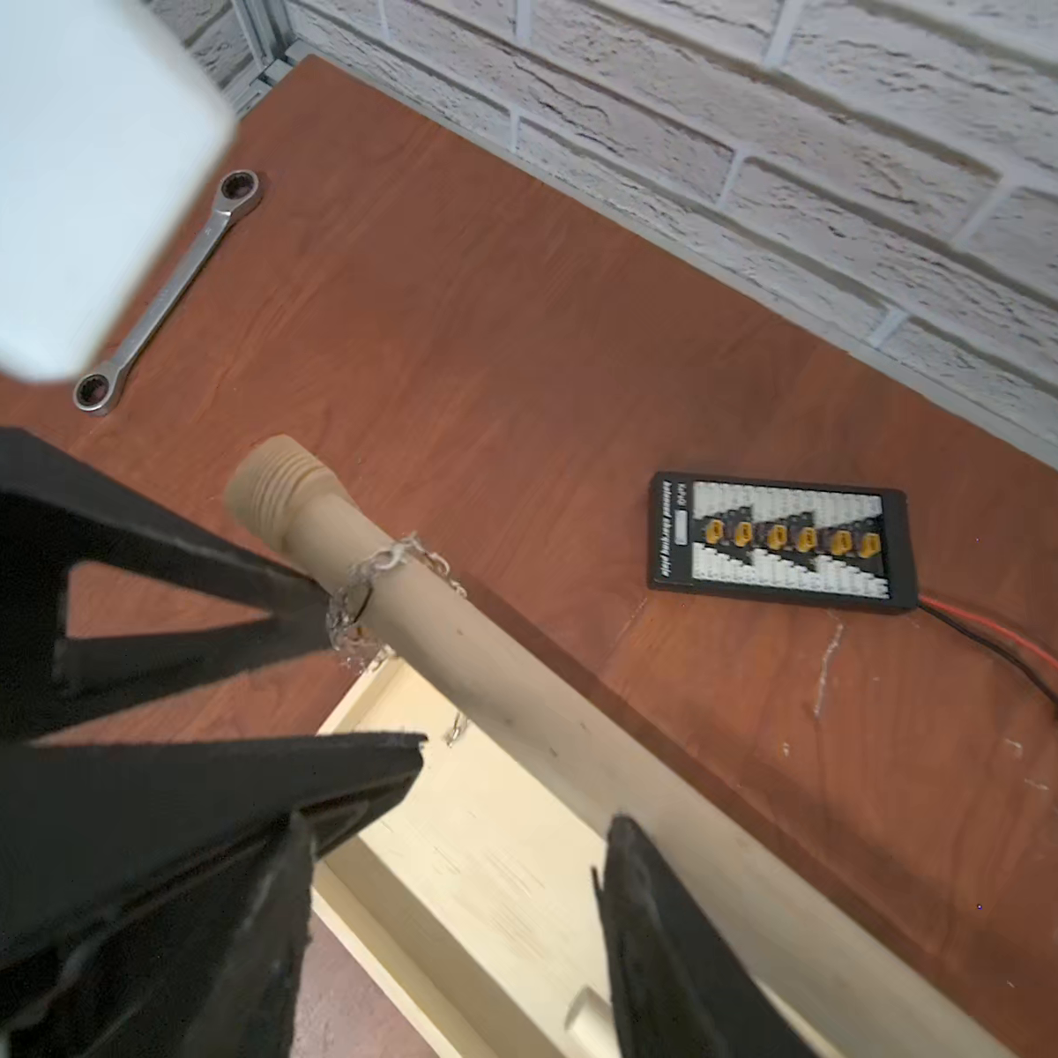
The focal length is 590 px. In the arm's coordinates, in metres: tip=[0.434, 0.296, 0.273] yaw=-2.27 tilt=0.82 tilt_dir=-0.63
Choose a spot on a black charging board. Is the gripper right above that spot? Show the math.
Black charging board: pixel (744, 538)
Spot straight below the gripper: (498, 785)
Gap right in the image ≈ 0.148 m
Gap up in the image ≈ 0.127 m
Image right, in the arm's axes = (cos(yaw), sin(yaw)) = (cos(-2.27), sin(-2.27)) = (-0.644, -0.765)
Image up, in the arm's axes = (-sin(yaw), cos(yaw)) = (0.765, -0.644)
Move = gap right × image right + gap up × image up = 0.148 × (-0.644, -0.765) + 0.127 × (0.765, -0.644) = (0.002, -0.195) m
New position = tip + move = (0.434, 0.296) + (0.002, -0.195) = (0.436, 0.101) m
Length of the move = √(0.002² + (-0.195)²) = 0.195 m
Lined up (within 0.02 m)? 0.195 ≥ 0.02, so no
